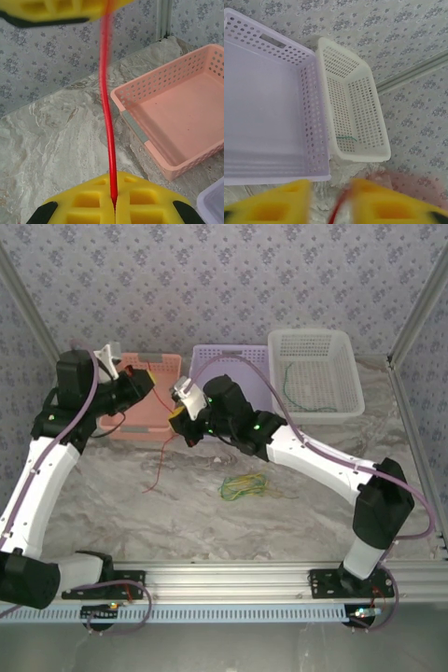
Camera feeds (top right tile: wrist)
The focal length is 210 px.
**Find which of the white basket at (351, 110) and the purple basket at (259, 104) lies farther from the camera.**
The white basket

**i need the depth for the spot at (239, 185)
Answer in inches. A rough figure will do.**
15 in

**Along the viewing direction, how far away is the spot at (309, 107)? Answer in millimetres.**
560 mm

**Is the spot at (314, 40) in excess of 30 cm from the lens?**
Yes

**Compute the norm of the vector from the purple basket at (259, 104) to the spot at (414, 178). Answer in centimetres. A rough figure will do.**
65 cm

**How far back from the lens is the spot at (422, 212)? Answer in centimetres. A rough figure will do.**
6 cm

